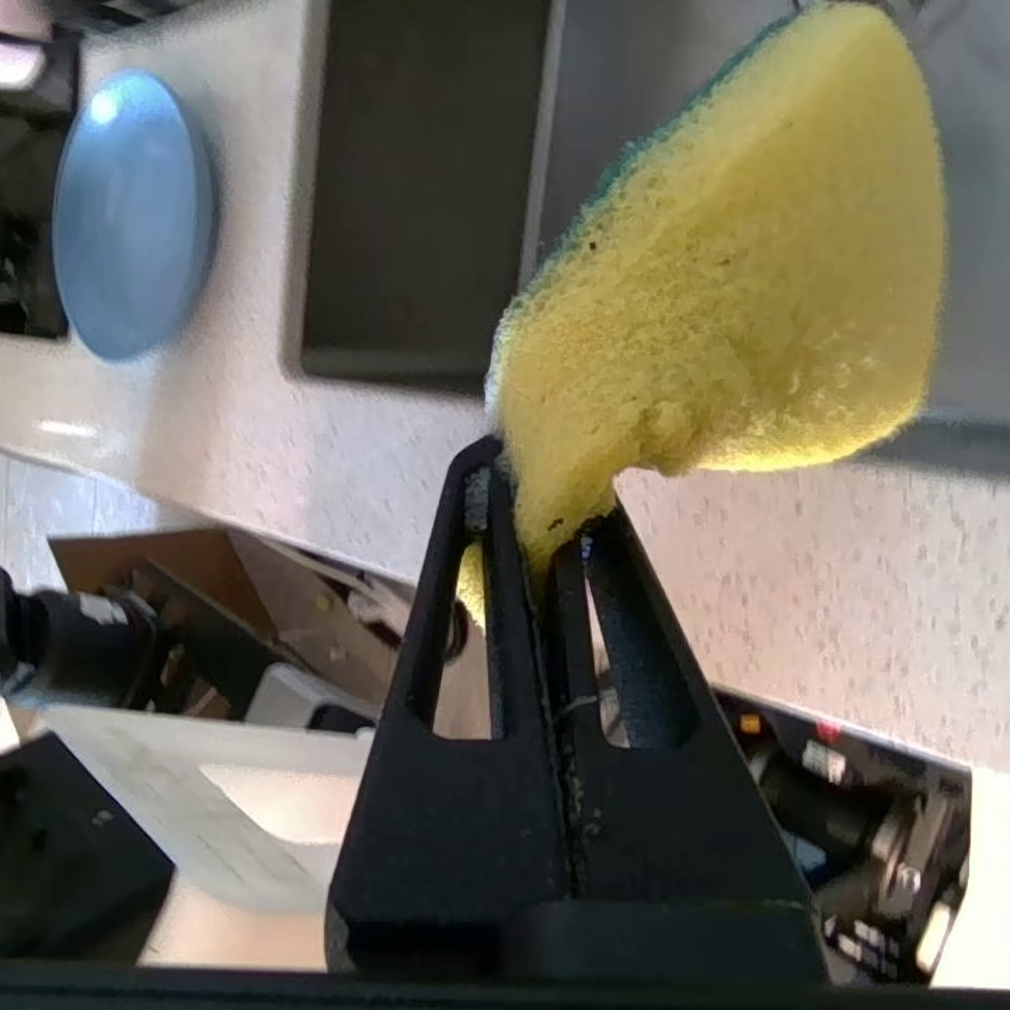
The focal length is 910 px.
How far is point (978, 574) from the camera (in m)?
0.307
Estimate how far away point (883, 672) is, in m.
0.329
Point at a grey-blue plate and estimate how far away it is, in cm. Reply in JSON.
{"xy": [133, 212], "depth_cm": 66.1}
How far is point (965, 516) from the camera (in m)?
0.309
